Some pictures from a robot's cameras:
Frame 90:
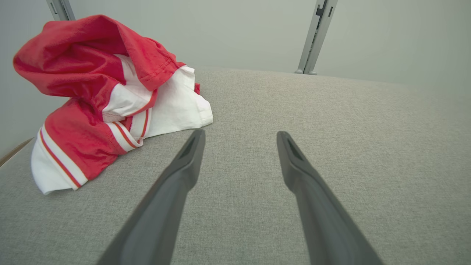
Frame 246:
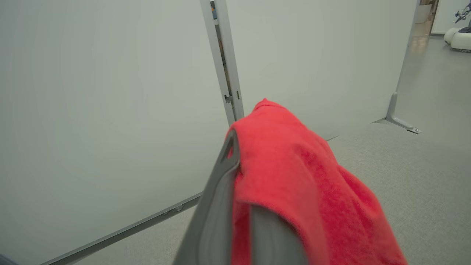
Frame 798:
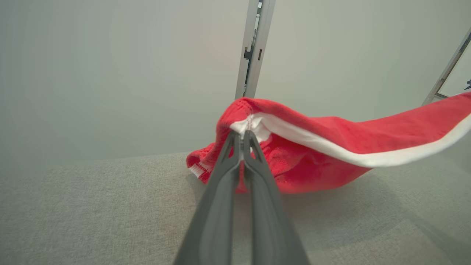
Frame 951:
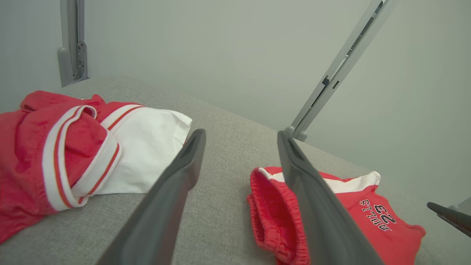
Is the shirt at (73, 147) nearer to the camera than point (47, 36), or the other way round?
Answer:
The shirt at (73, 147)
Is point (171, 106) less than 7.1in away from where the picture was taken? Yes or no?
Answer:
No
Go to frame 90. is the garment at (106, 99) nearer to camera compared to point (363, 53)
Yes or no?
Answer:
Yes
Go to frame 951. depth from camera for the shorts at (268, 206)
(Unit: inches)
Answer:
Around 8.1in
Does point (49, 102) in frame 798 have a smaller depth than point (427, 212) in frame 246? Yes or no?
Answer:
No
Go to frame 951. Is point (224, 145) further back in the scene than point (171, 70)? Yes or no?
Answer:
No
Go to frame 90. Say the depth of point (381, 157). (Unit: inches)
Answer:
Around 9.9in
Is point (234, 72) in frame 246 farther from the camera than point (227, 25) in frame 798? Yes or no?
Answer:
Yes
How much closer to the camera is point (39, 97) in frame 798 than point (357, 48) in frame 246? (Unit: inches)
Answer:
15.0in
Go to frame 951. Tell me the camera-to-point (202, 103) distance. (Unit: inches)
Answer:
Around 17.0in
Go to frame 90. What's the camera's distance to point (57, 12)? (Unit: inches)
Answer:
Around 23.7in
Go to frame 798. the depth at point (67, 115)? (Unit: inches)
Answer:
Around 20.2in
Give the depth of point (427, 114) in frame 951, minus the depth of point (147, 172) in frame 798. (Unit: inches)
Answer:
18.1in
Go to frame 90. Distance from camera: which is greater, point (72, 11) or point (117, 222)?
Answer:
Point (72, 11)
